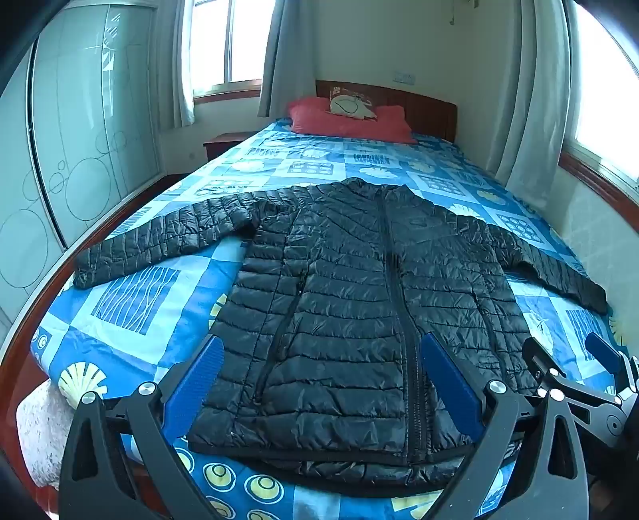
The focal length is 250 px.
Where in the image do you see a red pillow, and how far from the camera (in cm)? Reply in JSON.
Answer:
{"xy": [348, 120], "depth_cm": 136.0}

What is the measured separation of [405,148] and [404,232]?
3.427 feet

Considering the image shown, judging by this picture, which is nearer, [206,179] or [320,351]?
[320,351]

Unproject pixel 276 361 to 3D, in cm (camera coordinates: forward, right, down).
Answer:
(25.1, -4.9, 10.1)

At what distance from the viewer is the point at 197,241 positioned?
425mm

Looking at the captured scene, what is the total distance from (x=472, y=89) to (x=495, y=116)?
0.465 metres

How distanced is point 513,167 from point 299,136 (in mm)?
1143

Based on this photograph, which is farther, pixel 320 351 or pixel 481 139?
pixel 481 139

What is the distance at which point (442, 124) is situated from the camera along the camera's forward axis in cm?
154.0

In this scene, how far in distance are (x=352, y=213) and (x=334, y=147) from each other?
78.3 cm

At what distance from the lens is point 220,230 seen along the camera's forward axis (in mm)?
445

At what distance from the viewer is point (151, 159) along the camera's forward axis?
188.9 centimetres

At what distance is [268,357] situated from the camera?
0.838 ft

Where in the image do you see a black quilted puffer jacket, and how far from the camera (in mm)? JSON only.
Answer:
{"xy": [352, 304], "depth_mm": 308}

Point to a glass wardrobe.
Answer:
[80, 140]

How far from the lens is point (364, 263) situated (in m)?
0.378

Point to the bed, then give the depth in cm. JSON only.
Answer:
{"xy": [132, 296], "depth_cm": 32.7}

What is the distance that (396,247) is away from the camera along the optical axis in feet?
1.380

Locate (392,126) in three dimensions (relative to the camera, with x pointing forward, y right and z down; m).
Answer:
(1.377, 0.462, -0.939)

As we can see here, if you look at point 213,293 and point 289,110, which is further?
point 289,110

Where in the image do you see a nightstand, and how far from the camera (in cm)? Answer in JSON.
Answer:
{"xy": [224, 144], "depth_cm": 161.8}

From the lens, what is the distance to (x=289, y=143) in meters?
1.136
